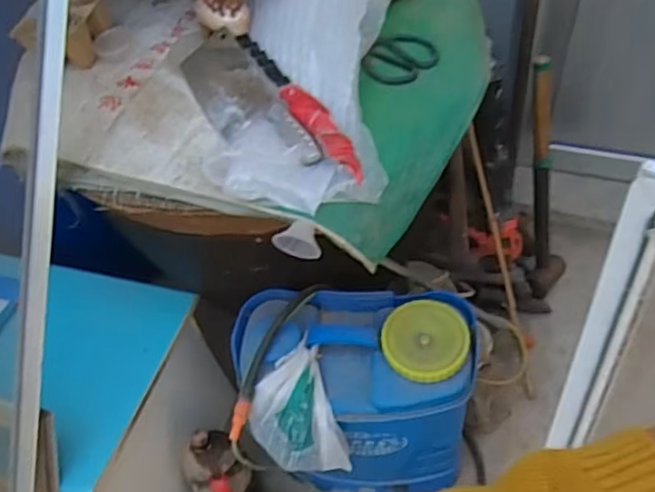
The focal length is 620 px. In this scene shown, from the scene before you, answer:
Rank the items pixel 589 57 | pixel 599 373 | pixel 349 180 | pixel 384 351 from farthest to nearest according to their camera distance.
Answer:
pixel 589 57, pixel 384 351, pixel 349 180, pixel 599 373

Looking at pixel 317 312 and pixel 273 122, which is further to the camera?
pixel 317 312

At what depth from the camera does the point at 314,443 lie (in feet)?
2.962

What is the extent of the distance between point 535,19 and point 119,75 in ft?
2.724

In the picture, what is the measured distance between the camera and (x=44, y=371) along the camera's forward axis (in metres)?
0.847

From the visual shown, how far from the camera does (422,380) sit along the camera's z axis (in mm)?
880

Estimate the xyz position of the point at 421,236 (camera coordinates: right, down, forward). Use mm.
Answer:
(211, -21, 1386)

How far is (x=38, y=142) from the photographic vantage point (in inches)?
30.79

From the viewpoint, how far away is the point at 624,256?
52.3 centimetres

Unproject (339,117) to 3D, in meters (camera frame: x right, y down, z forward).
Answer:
(0.015, -0.162, 0.782)

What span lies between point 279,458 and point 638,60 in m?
1.172

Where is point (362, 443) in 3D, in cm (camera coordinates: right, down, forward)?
(5.5, 31.2, 97.6)

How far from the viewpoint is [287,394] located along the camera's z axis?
90.4cm

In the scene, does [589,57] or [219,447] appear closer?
[219,447]

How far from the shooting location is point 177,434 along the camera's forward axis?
113.8cm

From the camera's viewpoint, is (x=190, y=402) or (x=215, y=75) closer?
(x=215, y=75)

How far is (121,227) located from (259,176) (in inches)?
16.85

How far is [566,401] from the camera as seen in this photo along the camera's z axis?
25.50 inches

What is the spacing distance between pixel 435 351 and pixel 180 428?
531 mm

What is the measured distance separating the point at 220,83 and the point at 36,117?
0.243m

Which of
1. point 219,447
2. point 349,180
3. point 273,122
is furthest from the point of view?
point 219,447

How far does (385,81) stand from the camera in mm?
856

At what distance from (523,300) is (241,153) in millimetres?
883
